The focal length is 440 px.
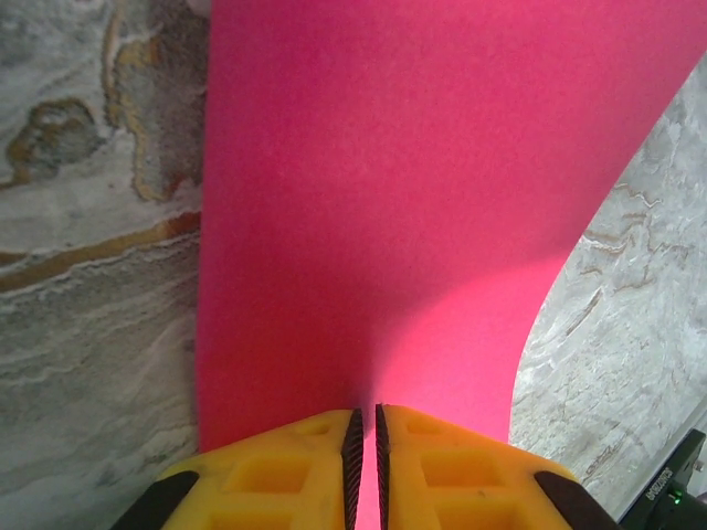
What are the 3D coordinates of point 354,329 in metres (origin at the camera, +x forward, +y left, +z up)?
(0.085, 0.001, -0.012)

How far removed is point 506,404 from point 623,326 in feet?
0.289

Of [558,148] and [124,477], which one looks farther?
[558,148]

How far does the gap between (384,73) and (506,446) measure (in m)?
0.064

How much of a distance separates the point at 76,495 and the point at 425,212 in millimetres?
73

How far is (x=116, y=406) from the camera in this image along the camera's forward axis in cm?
6.0

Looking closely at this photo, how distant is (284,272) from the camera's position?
0.232 feet

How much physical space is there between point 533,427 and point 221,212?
144 millimetres

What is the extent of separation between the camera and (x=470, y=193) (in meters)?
0.094

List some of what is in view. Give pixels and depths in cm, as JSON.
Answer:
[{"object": "marbled table", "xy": [90, 310], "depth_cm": 5.4}, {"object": "sheet", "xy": [420, 199], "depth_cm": 8.5}]

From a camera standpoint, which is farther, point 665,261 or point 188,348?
point 665,261

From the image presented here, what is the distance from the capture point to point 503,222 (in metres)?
0.105

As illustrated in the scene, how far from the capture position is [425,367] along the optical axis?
0.104m

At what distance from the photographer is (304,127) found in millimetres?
65

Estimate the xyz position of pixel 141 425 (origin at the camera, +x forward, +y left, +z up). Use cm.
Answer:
(6.3, 3.2, -2.3)

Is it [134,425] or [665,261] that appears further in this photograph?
[665,261]

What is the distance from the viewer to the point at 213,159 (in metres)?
0.058

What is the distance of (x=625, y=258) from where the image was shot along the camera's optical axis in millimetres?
164
